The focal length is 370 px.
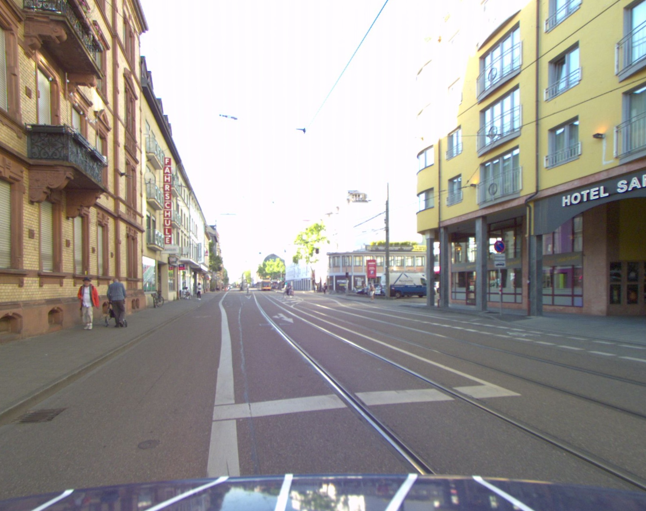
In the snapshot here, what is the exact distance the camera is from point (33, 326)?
8.82 m

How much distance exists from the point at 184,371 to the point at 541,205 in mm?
15695

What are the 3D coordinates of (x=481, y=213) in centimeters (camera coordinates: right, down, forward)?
(794, -201, 1993)

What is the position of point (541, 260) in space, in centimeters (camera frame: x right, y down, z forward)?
(1094, 40, 1988)

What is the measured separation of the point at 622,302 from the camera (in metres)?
16.7

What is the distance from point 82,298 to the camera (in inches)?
422

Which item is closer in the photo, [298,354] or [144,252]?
[298,354]

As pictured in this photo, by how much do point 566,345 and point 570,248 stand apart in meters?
9.89

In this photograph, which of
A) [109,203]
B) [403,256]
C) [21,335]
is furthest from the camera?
[403,256]

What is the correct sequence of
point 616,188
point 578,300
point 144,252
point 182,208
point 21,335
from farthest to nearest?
1. point 182,208
2. point 144,252
3. point 578,300
4. point 616,188
5. point 21,335

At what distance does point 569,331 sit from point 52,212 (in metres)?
17.0

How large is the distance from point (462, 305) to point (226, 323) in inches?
681

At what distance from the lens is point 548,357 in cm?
846

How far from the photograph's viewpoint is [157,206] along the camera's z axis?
23.8 m

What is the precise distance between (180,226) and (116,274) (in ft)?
58.8

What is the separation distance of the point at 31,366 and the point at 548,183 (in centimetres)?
1814

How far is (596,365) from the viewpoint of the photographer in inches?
304

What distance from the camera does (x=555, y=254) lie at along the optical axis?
63.1 ft

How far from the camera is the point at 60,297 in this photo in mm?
10613

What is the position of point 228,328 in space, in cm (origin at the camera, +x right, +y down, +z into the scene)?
(-371, 282, 1357)

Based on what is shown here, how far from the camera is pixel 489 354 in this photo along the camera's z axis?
8880mm

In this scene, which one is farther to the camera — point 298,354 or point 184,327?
point 184,327

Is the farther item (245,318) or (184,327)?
(245,318)
